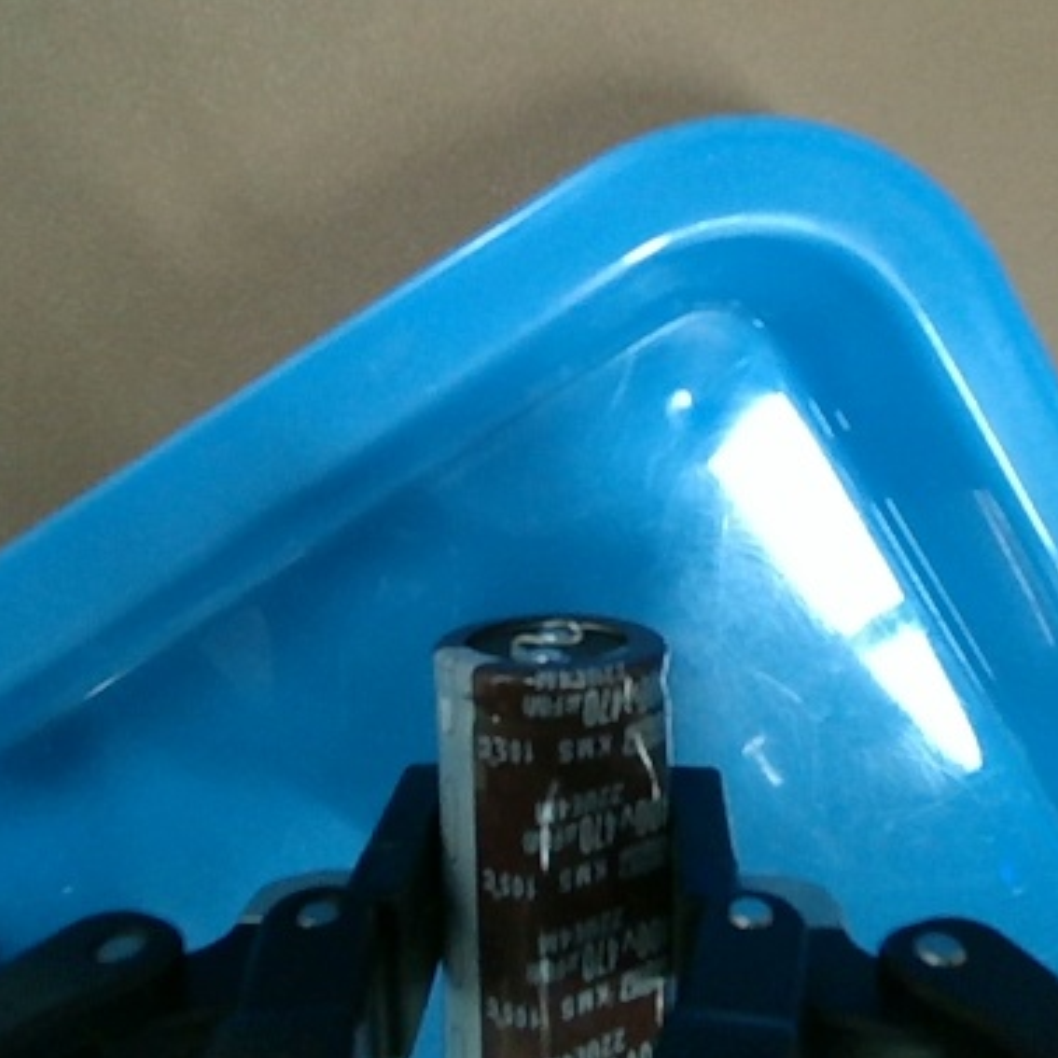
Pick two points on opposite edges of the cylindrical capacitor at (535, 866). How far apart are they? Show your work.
Physical span ≈ 2.7 cm
Opposite edges: (445, 869), (666, 864)
Span in the image = sqrt((666 - 445)^2 + (869 - 864)^2) = 221 px
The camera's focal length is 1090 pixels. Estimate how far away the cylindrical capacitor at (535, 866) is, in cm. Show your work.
Distance = focal length * physical span / span in the image = 1090 * 2.7 / 221 = 13.3 cm
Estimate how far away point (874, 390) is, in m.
0.147
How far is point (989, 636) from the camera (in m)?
0.163
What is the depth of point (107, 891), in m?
0.160
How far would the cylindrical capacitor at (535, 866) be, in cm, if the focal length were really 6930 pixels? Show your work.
Distance = focal length * physical span / span in the image = 6930 * 2.7 / 221 = 84.7 cm
